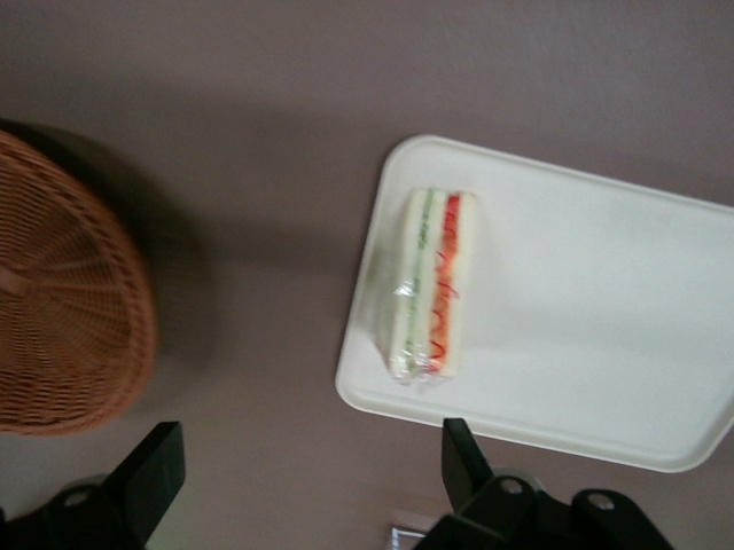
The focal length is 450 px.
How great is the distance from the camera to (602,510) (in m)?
0.10

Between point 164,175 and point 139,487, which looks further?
point 164,175

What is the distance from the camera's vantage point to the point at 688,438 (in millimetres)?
442

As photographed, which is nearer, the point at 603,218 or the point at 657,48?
the point at 657,48

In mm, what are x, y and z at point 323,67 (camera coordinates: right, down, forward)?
(-33, -155, 321)

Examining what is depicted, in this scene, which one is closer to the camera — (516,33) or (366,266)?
(516,33)

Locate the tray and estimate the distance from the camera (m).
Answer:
[596, 311], 0.388 m

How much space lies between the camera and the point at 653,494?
1.567 ft

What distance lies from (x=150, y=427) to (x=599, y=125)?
20.20 inches

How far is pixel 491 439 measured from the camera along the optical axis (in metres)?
0.46

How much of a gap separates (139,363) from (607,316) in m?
0.41

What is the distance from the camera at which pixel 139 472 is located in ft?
0.37

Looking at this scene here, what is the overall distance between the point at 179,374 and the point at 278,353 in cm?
10.7

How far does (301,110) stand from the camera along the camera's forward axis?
13.16 inches

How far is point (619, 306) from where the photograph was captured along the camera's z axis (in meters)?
0.39

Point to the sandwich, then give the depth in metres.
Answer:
[434, 287], 0.335 metres

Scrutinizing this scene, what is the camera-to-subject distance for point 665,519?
491mm

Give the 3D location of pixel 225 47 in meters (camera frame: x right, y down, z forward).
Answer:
(-0.104, -0.168, 0.319)

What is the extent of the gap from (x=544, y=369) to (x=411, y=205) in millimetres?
205
